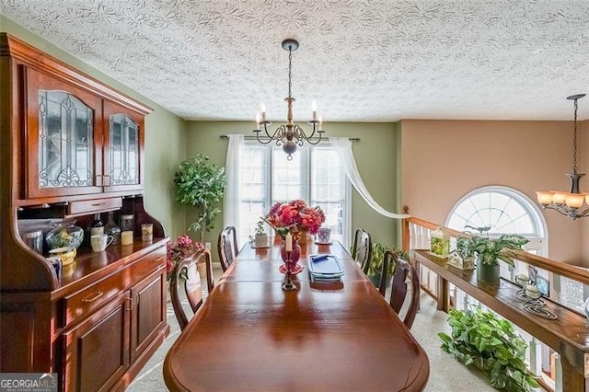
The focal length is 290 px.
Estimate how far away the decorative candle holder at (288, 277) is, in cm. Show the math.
Edge pixels: (288, 250), (288, 291)
True size ≈ 24.9 cm
Size in the image = 291 − 250 = 41 px
Depth = focal length × true size ÷ size in the image = 290 × 24.9 ÷ 41 = 176.1 cm
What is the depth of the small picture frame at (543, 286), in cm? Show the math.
Edge pixels: (542, 276), (543, 296)
True size ≈ 14.3 cm
Size in the image = √((543 − 542)² + (296 − 276)²) = 20 px
Depth = focal length × true size ÷ size in the image = 290 × 14.3 ÷ 20 = 207.3 cm
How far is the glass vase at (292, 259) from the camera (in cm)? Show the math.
Edge pixels: (294, 242), (294, 274)
True size ≈ 22.8 cm
Size in the image = 274 − 242 = 32 px
Depth = focal length × true size ÷ size in the image = 290 × 22.8 ÷ 32 = 206.6 cm
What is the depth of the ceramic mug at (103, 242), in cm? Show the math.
Edge pixels: (90, 240), (113, 240)
True size ≈ 16.9 cm
Size in the image = 113 − 90 = 23 px
Depth = focal length × true size ÷ size in the image = 290 × 16.9 ÷ 23 = 213.1 cm
